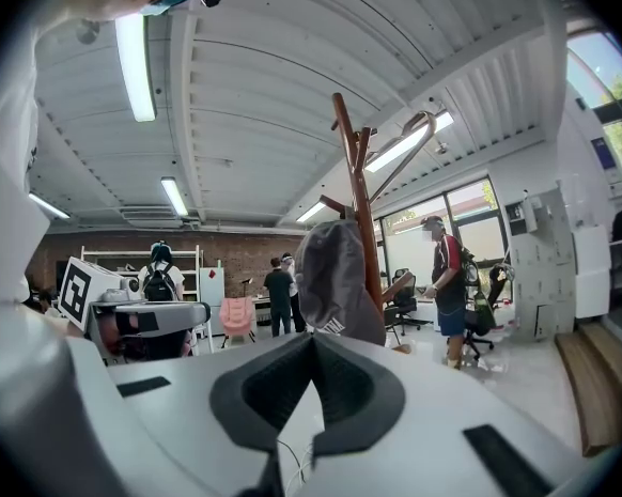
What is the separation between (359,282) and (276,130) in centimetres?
213.0

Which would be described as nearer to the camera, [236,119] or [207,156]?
[236,119]

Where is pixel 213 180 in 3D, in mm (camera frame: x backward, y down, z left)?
(-2452, -1199, 1698)

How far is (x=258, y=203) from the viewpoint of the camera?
11.637 feet

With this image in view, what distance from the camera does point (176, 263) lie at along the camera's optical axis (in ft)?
11.197

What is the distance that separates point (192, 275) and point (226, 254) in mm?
1023

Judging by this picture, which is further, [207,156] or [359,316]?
[207,156]

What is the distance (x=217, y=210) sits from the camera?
11.047ft

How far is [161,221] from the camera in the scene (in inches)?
121.25

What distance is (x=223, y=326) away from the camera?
8.611 feet

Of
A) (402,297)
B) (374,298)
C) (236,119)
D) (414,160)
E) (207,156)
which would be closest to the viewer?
(374,298)

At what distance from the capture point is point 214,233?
4032mm

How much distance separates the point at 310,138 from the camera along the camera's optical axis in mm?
1870

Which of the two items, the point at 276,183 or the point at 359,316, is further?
the point at 276,183

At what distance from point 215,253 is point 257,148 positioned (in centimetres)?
311.3

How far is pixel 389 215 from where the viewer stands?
379.6 centimetres

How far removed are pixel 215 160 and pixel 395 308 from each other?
132.54 inches

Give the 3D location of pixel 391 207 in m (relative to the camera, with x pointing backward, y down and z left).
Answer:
(-3.489, -0.953, -1.876)

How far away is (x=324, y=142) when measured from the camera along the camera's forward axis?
1.962 m

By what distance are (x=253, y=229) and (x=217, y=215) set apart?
1028mm

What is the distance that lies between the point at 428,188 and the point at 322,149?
2.209 metres

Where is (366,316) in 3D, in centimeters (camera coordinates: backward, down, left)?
(-24.8, 11.3, -9.1)

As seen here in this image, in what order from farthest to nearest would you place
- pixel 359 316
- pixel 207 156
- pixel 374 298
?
pixel 207 156, pixel 374 298, pixel 359 316
